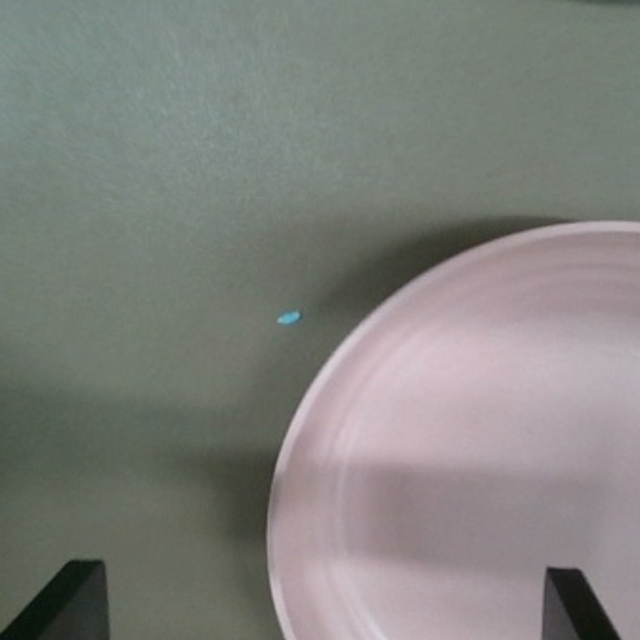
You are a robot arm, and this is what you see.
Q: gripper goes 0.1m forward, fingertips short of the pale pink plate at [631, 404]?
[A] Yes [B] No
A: [B] No
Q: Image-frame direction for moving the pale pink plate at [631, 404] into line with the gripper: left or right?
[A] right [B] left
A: [B] left
